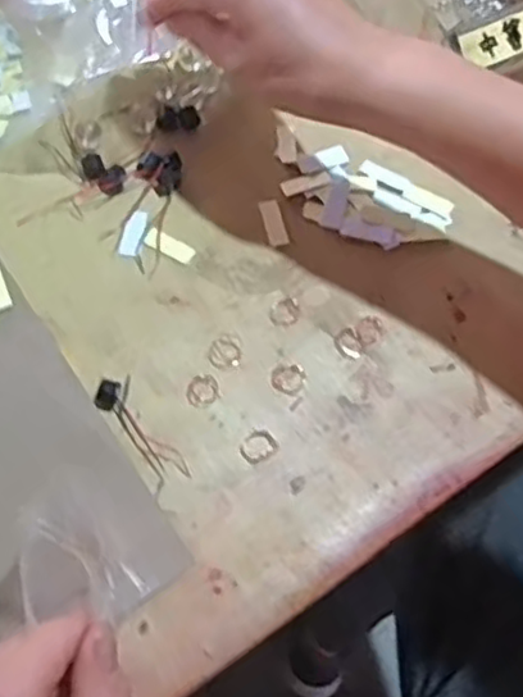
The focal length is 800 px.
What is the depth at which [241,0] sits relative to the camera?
345 mm

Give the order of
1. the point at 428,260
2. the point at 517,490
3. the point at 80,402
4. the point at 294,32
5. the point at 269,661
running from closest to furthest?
the point at 294,32, the point at 80,402, the point at 428,260, the point at 517,490, the point at 269,661

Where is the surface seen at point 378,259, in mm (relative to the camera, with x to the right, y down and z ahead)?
(63, -48, 431)

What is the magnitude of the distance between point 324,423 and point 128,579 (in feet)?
0.38

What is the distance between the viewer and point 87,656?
0.28 m

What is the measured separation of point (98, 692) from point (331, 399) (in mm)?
176

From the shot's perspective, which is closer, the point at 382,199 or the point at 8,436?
the point at 8,436

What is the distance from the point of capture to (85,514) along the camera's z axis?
0.36 metres

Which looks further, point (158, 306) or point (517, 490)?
point (517, 490)

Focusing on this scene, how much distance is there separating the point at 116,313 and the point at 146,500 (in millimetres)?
97

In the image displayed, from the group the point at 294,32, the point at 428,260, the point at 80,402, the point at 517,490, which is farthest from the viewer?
the point at 517,490

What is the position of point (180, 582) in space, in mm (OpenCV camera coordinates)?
(-36, 100, 355)

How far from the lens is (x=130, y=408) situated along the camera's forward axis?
384mm

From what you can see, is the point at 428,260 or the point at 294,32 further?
the point at 428,260

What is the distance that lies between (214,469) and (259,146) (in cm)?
19.0

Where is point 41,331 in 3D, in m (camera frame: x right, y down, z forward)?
(-0.110, -0.009, 0.394)

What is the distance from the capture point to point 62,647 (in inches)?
10.76

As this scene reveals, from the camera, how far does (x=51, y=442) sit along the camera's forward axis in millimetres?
374

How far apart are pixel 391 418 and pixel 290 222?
11.9cm

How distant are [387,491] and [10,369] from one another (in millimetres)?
188

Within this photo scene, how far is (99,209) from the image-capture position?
42.6cm

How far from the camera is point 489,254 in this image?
1.449ft

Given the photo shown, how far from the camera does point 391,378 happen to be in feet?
1.33
